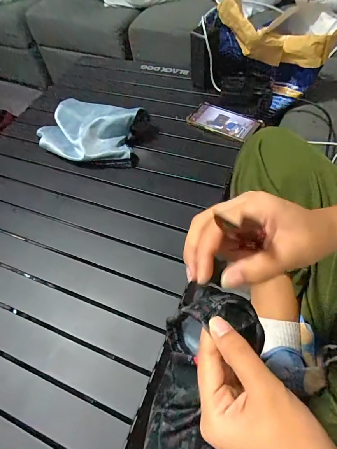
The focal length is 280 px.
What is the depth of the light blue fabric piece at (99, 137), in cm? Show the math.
Edge pixels: (36, 135), (132, 148)
True size parallel to the image plane ≈ 22.1 cm
Apparent size = √((132 − 36)² + (148 − 135)²) = 97 px
Distance = focal length × true size ÷ apparent size = 280 × 22.1 ÷ 97 = 63.8 cm
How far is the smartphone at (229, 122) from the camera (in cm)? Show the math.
Edge pixels: (193, 112), (254, 133)
True size parallel to the image plane ≈ 15.0 cm
Apparent size = √((254 − 193)² + (133 − 112)²) = 65 px
Distance = focal length × true size ÷ apparent size = 280 × 15.0 ÷ 65 = 64.6 cm
